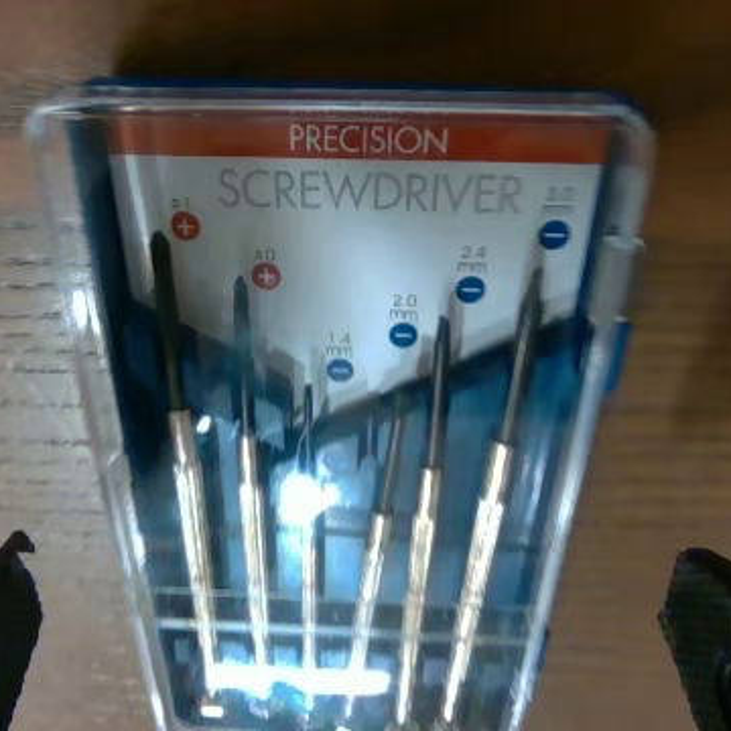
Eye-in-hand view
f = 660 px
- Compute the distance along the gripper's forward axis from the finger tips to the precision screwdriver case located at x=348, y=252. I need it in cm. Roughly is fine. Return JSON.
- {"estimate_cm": 2}
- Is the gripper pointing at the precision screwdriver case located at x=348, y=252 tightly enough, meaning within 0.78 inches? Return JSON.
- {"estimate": false}
